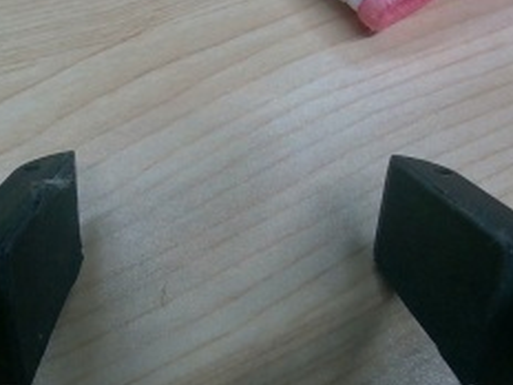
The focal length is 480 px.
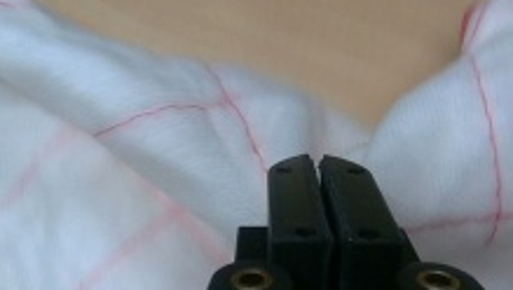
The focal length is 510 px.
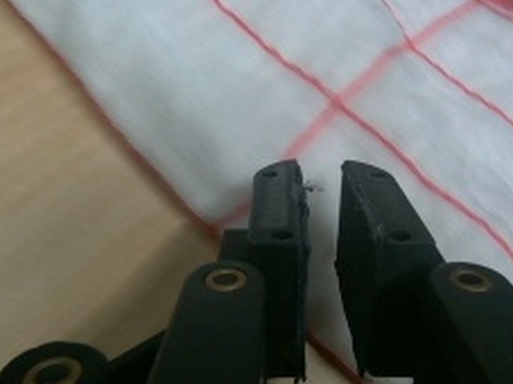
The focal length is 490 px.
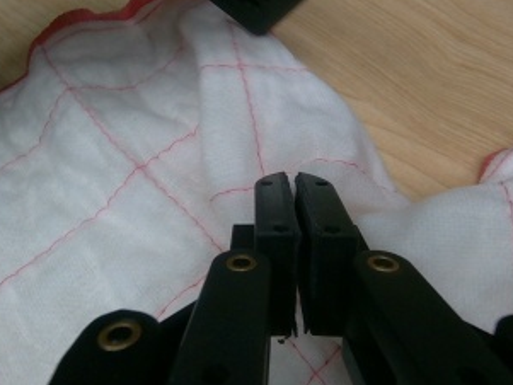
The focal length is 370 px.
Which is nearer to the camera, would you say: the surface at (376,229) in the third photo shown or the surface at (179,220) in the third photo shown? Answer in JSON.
{"result": "surface at (376,229) in the third photo shown"}
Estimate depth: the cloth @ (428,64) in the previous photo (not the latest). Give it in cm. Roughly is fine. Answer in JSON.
{"result_cm": 18}
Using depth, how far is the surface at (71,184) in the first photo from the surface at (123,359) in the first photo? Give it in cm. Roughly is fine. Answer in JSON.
{"result_cm": 4}
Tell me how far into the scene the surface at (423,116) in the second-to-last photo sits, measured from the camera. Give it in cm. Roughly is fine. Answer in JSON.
{"result_cm": 17}
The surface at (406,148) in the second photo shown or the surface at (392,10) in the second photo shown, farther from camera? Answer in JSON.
{"result": "surface at (392,10) in the second photo shown"}
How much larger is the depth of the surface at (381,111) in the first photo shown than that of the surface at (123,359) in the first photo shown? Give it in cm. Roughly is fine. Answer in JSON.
{"result_cm": 4}
